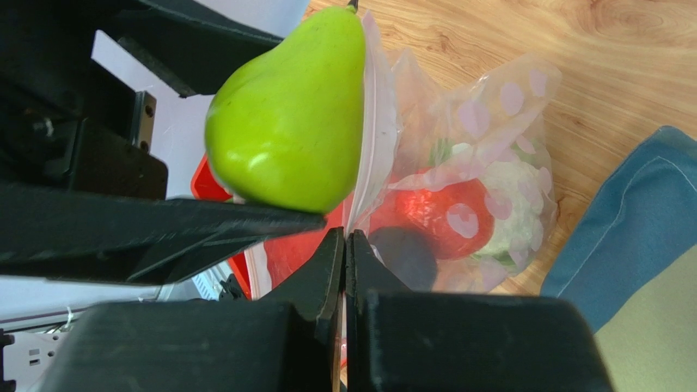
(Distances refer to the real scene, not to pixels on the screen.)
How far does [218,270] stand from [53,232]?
2.147ft

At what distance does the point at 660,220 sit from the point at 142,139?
32.2 cm

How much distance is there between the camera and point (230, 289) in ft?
2.207

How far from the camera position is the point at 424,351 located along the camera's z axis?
1.22 inches

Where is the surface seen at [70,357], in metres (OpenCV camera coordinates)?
(-0.025, 0.015, 0.032)

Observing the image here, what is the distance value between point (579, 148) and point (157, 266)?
0.382 metres

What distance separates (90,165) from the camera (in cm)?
12.9

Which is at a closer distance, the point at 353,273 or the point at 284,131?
the point at 353,273

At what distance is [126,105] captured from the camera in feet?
0.553

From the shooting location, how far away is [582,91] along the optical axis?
1.152ft

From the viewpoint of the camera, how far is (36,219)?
91mm

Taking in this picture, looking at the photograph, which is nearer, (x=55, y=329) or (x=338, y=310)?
(x=338, y=310)

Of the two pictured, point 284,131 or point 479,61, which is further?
point 479,61

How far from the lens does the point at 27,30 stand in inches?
4.49

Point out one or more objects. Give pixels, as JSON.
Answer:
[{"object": "zip-top bag", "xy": [482, 155]}]

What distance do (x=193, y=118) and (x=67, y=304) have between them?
48.3 centimetres

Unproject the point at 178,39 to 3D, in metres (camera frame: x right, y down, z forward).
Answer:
(-0.069, -0.065, 0.146)

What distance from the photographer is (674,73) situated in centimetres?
31.0
